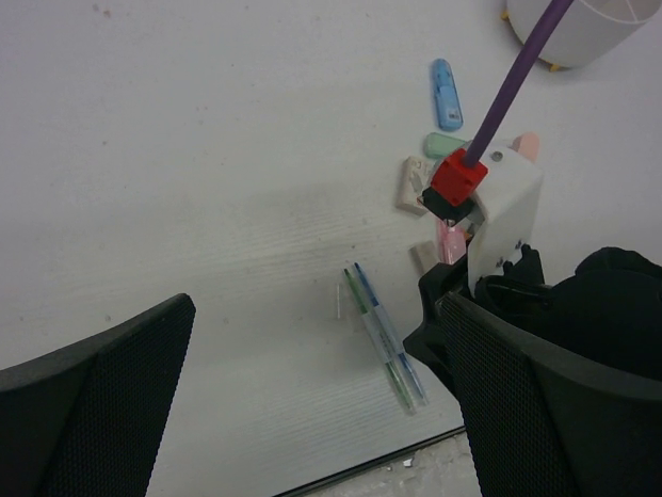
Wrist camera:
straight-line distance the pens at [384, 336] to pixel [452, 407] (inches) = 3.7
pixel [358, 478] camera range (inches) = 13.5
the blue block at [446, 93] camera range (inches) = 17.7
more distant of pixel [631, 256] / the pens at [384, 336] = pens at [384, 336]
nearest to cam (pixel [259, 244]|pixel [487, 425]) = pixel [487, 425]
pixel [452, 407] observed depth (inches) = 15.1
